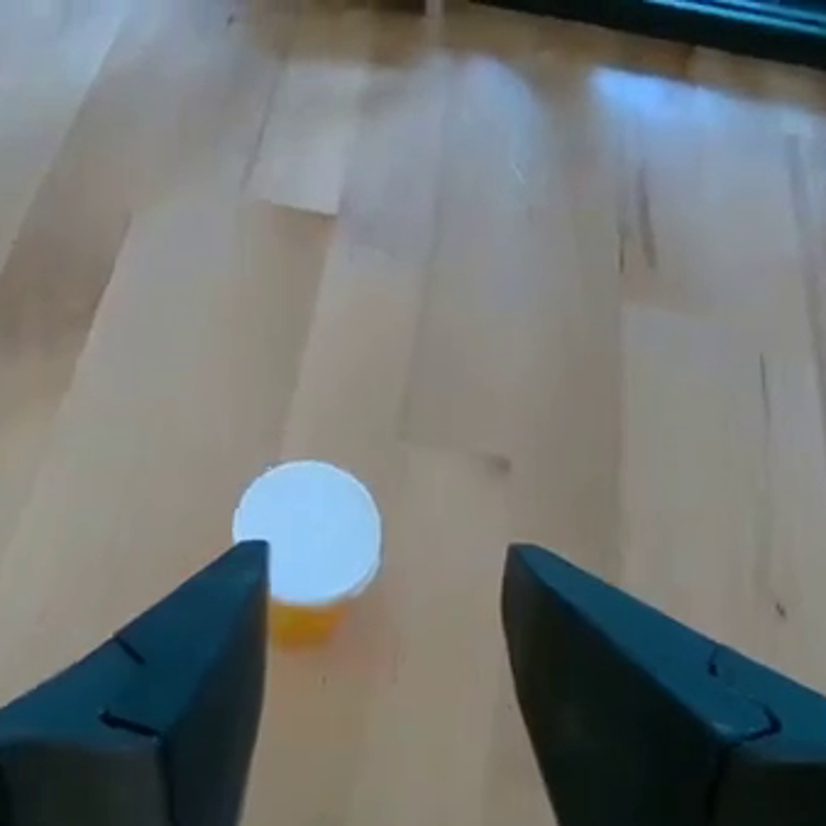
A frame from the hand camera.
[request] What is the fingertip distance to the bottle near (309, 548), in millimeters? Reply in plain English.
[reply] The straight-line distance between the gripper tips and the bottle near (309, 548) is 131 millimeters.
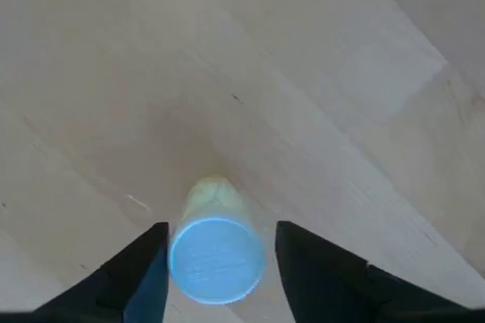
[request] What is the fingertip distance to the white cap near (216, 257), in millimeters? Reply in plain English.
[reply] The straight-line distance between the gripper tips and the white cap near (216, 257) is 20 millimeters.
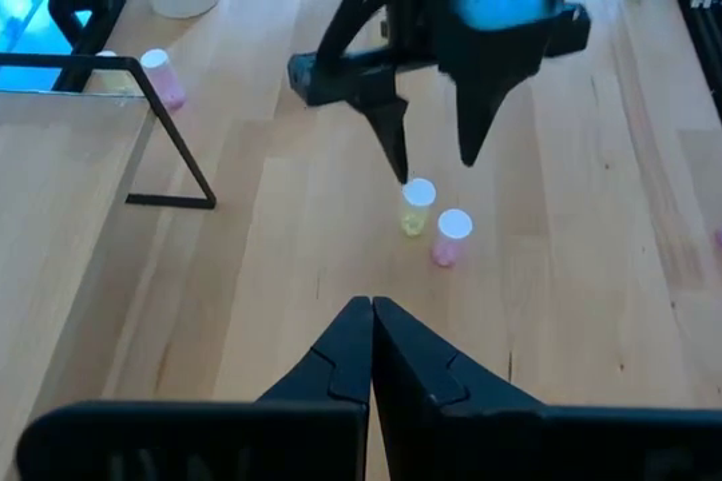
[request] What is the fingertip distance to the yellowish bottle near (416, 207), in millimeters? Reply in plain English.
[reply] The straight-line distance between the gripper tips and the yellowish bottle near (416, 207) is 258 millimeters.
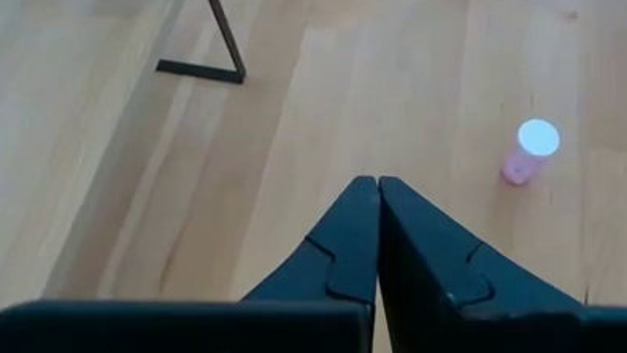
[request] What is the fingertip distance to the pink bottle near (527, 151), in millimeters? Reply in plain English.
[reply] The straight-line distance between the gripper tips and the pink bottle near (527, 151) is 251 millimeters.
